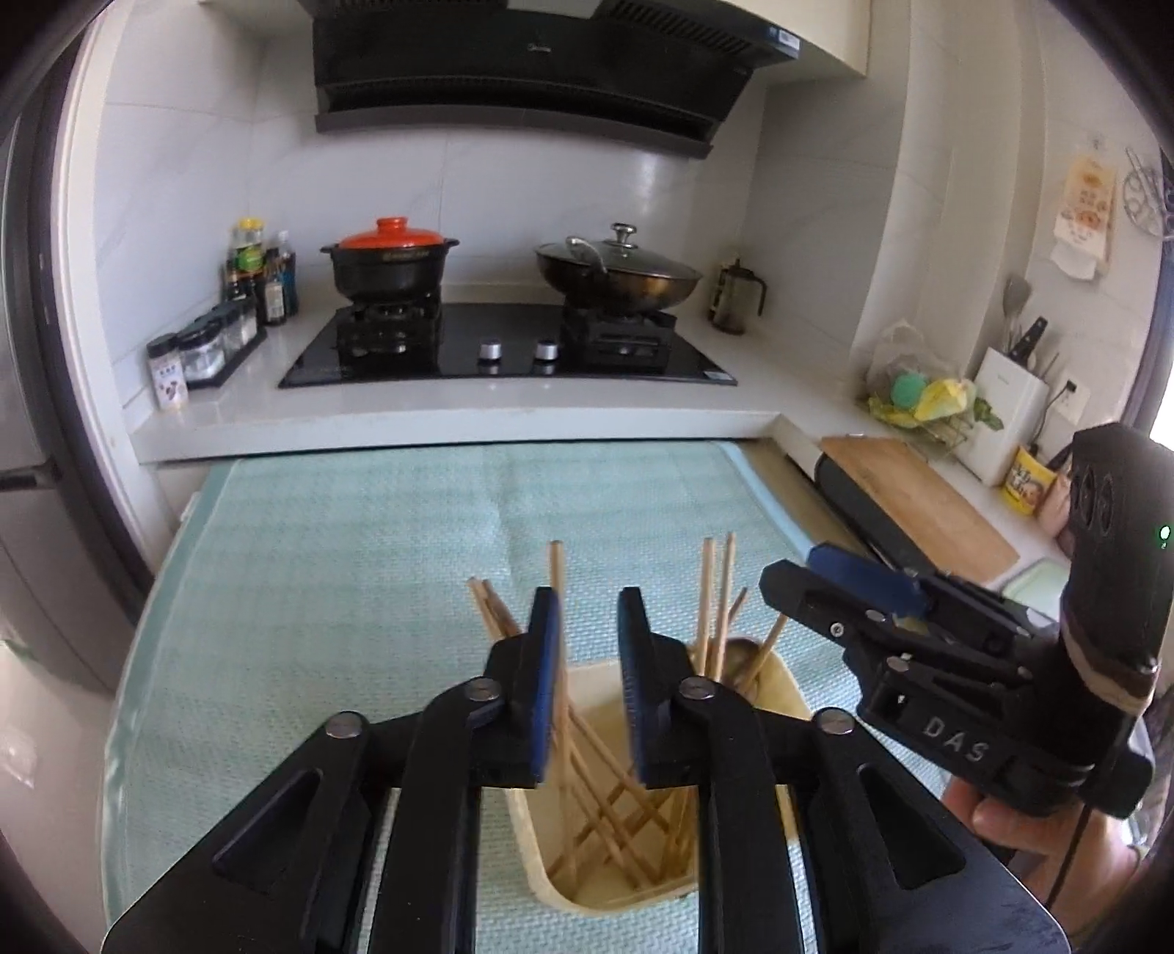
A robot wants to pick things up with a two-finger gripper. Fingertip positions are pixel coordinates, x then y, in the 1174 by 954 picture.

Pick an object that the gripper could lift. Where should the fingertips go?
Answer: [[459, 639], [517, 619]]

